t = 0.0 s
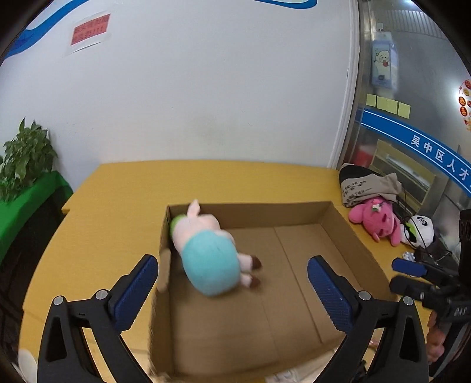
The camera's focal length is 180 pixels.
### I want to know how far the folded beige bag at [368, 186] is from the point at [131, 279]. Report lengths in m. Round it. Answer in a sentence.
Going straight from the folded beige bag at [368, 186] to the point at [131, 279] covers 0.77 meters.

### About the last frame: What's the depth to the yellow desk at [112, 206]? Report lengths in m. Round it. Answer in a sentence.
Along the camera's viewing axis, the yellow desk at [112, 206] is 0.48 meters out.

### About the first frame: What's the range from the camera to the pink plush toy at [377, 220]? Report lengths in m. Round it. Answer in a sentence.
The photo places the pink plush toy at [377, 220] at a depth of 0.45 meters.

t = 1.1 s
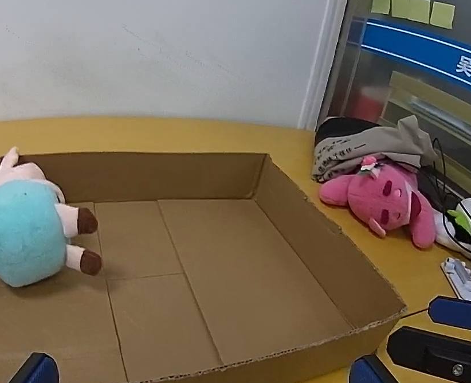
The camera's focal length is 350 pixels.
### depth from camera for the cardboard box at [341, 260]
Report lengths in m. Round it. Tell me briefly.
The cardboard box at [341, 260] sits 0.39 meters from the camera.

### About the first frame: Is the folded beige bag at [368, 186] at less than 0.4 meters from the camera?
no

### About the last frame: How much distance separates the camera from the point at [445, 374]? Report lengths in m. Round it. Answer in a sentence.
From the lens, the point at [445, 374] is about 0.11 meters away.

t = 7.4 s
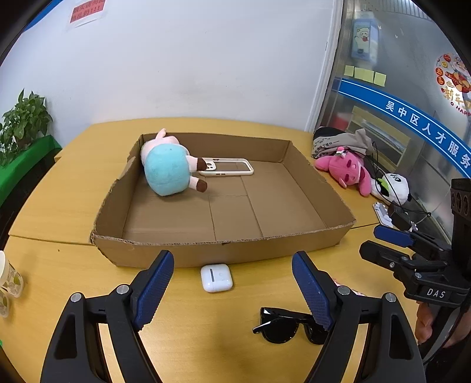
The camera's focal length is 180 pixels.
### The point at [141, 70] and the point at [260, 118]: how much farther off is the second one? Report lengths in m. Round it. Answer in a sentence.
The point at [260, 118] is more remote from the camera than the point at [141, 70] by 0.33 meters.

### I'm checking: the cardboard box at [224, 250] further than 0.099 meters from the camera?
yes

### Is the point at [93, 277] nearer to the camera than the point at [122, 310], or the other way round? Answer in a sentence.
Of the point at [122, 310] and the point at [93, 277], the camera is closer to the point at [122, 310].

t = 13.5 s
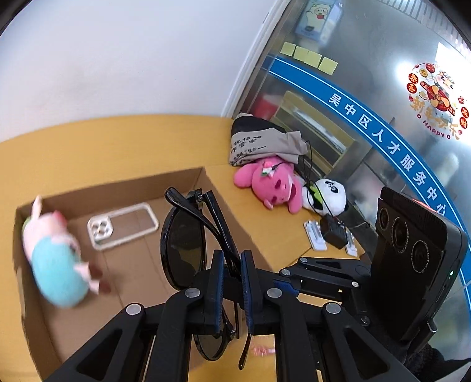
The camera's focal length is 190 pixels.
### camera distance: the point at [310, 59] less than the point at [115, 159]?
no

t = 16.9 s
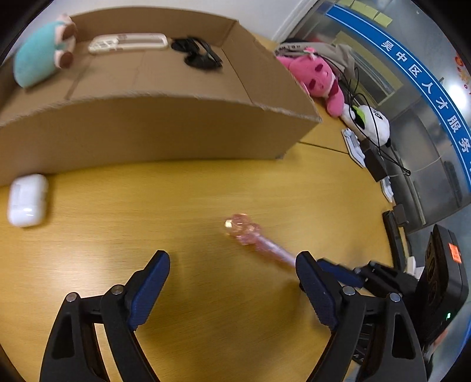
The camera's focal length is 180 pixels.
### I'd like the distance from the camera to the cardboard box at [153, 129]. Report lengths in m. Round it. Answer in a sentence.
The cardboard box at [153, 129] lies at roughly 0.10 meters from the camera.

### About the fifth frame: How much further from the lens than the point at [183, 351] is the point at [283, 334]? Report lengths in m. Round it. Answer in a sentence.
The extra depth of the point at [283, 334] over the point at [183, 351] is 0.04 meters.

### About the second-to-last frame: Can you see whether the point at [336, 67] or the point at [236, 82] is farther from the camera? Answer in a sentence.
Checking the point at [336, 67] against the point at [236, 82], the farther from the camera turns out to be the point at [236, 82].

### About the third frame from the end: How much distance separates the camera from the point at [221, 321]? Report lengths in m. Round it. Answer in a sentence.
The camera is separated from the point at [221, 321] by 0.21 meters.

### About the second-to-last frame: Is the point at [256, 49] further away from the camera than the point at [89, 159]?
yes

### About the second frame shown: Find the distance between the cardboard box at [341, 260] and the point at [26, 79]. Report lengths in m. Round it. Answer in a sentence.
The cardboard box at [341, 260] and the point at [26, 79] sit about 0.83 meters from each other.

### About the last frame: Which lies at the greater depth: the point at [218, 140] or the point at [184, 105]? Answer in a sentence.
Depth comparison of the point at [218, 140] and the point at [184, 105]: the farther is the point at [218, 140].

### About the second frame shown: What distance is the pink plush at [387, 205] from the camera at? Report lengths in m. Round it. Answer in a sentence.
The pink plush at [387, 205] appears at a camera distance of 0.57 meters.

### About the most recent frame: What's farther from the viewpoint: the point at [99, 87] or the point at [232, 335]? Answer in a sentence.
Of the pair the point at [99, 87] and the point at [232, 335], the one farther out is the point at [99, 87].

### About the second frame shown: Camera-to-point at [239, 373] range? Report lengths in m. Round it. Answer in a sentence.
From where the picture was taken, the point at [239, 373] is about 0.22 meters away.

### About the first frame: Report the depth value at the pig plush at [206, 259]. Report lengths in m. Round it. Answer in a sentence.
In camera coordinates, the pig plush at [206, 259] has a depth of 0.26 meters.

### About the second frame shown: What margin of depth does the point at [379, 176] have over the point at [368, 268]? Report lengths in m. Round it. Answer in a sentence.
Along the optical axis, the point at [379, 176] lies beyond the point at [368, 268] by 0.23 meters.

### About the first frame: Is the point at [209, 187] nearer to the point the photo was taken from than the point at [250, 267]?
no

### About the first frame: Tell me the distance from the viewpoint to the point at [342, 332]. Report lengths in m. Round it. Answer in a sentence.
The z-distance from the camera to the point at [342, 332] is 0.23 meters.

